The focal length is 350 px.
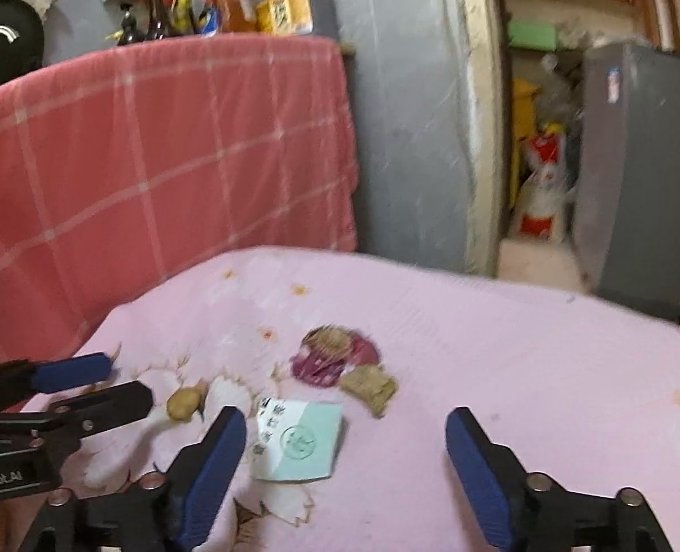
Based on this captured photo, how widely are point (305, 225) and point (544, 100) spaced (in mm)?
1327

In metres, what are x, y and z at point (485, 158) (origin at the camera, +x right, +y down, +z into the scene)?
(0.258, -0.219, 0.565)

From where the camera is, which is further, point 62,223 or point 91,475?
point 62,223

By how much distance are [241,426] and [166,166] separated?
0.29 meters

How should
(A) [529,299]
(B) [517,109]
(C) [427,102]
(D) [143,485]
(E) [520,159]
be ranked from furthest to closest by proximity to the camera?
1. (E) [520,159]
2. (B) [517,109]
3. (C) [427,102]
4. (A) [529,299]
5. (D) [143,485]

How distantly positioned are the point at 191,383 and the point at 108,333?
11.6 centimetres

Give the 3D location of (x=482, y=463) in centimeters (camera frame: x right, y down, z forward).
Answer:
(3.8, 4.9, 7.7)

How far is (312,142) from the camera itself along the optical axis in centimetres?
49.7

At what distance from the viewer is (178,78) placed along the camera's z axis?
0.28m

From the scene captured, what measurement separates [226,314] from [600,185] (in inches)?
45.87

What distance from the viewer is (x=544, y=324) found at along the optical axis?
18.9cm

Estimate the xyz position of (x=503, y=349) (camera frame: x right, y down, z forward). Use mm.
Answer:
(92, 39, 177)

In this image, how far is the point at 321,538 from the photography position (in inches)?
3.84

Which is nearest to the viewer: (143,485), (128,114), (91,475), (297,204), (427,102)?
(143,485)

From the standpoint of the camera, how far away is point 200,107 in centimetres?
31.7

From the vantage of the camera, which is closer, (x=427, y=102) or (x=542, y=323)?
(x=542, y=323)

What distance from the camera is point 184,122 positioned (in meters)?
0.31

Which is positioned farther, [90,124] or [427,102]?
[427,102]

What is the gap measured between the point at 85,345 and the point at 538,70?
5.566 ft

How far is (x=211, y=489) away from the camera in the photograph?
0.07 meters

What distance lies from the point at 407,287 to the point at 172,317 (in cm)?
17.9

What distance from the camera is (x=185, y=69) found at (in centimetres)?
28.3

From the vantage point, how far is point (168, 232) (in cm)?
33.2
